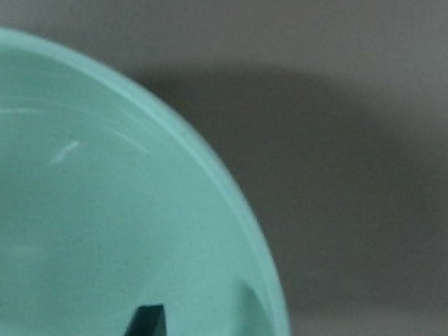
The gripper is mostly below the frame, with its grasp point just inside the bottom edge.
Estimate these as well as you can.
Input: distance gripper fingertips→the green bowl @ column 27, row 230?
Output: approx 3.8 inches
